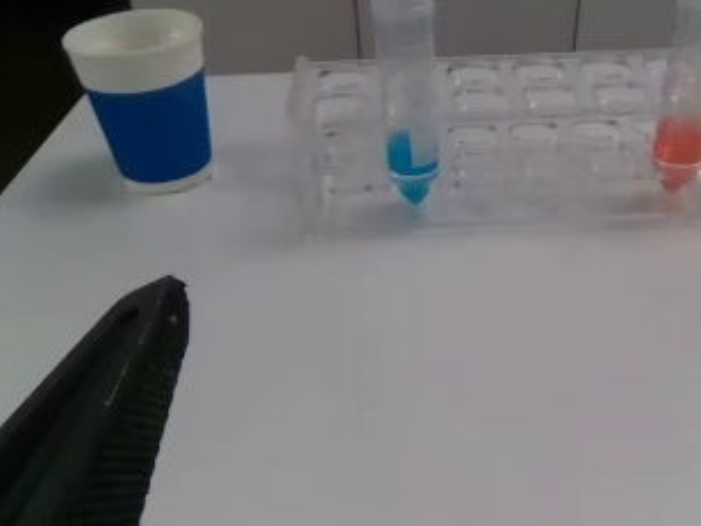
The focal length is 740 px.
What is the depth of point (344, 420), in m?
0.32
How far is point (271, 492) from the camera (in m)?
0.29
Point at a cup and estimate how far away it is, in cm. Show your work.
Position in the image: (155, 71)
Opposite edges: (130, 12), (144, 189)
Size in pixels = √((144 − 130)² + (189 − 12)²) = 178 px
Real size ≈ 10.7 cm
Distance = focal length × real size ÷ size in pixels = 740 × 10.7 ÷ 178 = 44.5 cm
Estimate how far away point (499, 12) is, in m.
1.31
